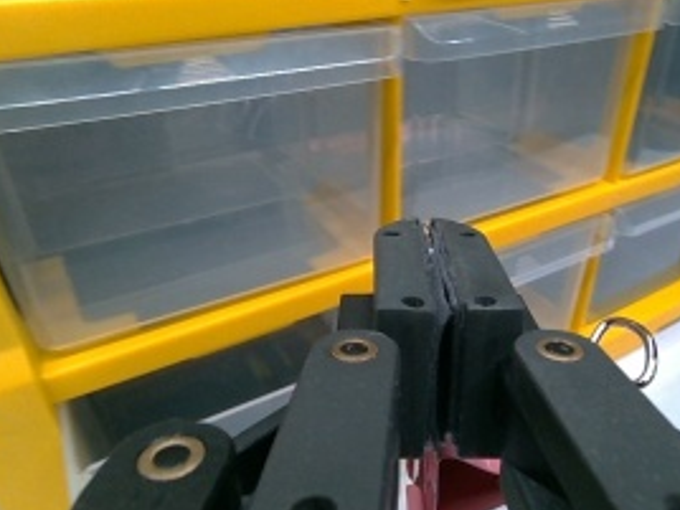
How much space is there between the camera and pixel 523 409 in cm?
7.1

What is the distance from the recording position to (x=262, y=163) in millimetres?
169

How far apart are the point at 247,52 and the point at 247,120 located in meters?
0.021

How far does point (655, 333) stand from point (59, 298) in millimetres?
331

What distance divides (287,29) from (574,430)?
125mm

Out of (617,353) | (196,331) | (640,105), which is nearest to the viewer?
(196,331)

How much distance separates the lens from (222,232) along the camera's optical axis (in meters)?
0.174

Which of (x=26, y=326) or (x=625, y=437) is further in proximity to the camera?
(x=26, y=326)

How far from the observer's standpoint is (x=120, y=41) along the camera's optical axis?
0.436ft

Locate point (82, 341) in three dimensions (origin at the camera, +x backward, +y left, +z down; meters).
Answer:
(-0.169, 0.076, 0.026)

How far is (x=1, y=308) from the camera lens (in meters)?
0.148

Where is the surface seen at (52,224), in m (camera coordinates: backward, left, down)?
(-0.151, 0.075, -0.008)

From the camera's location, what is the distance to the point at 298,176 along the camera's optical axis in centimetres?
17.6

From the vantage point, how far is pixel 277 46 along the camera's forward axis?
0.147 metres

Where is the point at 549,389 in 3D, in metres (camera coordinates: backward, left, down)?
(-0.066, -0.026, 0.017)

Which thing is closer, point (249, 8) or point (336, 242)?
point (249, 8)

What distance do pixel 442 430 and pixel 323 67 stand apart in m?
0.104

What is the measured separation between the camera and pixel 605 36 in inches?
7.55

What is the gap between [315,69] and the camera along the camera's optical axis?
15.1 cm

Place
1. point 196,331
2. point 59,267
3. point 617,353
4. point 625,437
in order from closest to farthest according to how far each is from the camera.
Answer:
point 625,437
point 59,267
point 196,331
point 617,353

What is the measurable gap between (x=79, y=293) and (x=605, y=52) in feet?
0.675

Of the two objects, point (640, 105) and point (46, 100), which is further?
point (640, 105)

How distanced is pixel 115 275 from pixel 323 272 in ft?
0.221
